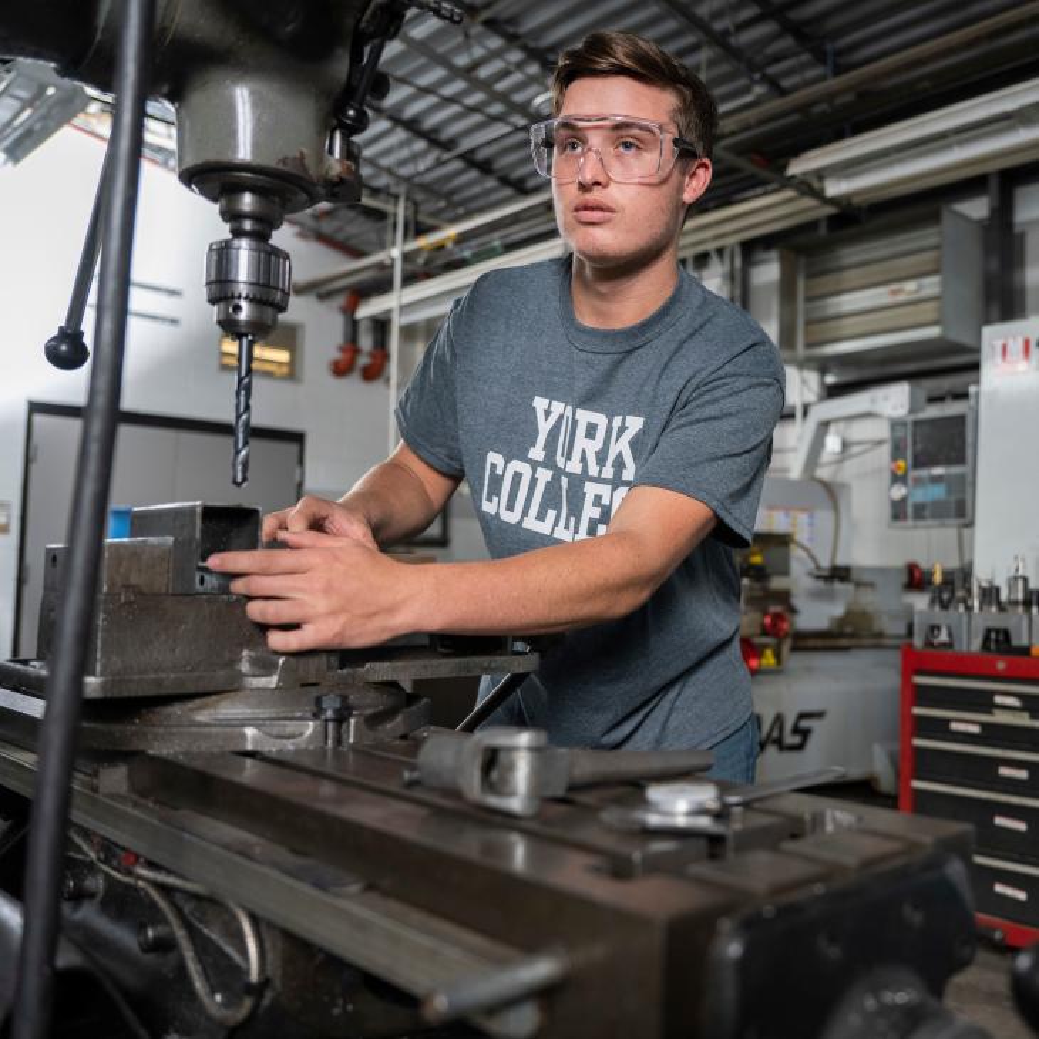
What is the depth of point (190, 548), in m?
0.76
